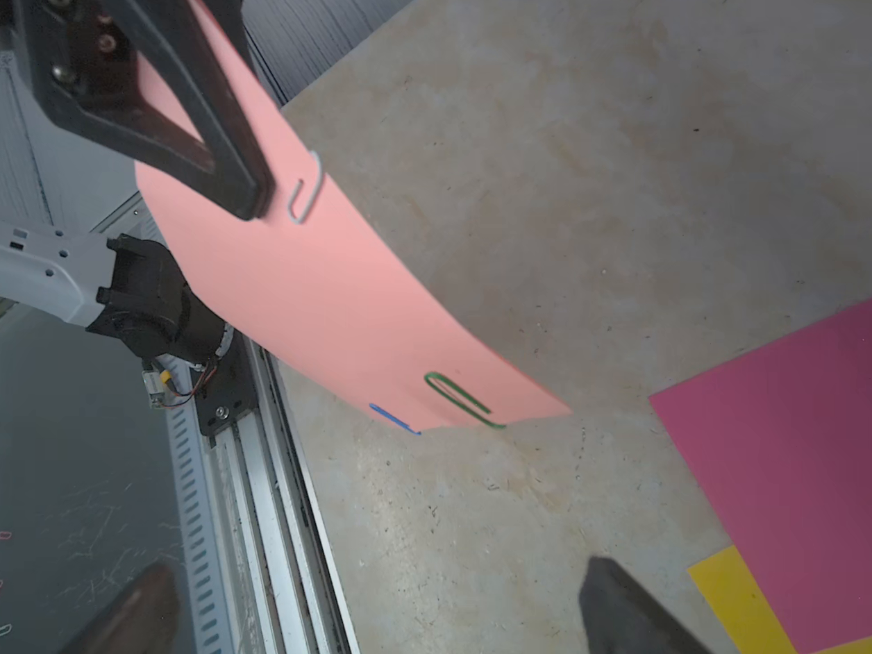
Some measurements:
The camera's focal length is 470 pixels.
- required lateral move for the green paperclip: Right.
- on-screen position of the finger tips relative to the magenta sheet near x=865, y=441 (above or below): Below.
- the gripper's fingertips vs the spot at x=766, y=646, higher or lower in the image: Higher.
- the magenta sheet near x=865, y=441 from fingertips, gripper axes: Right: 28.1 centimetres / down: 10.1 centimetres / forward: 15.1 centimetres.
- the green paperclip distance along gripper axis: 5.4 centimetres.
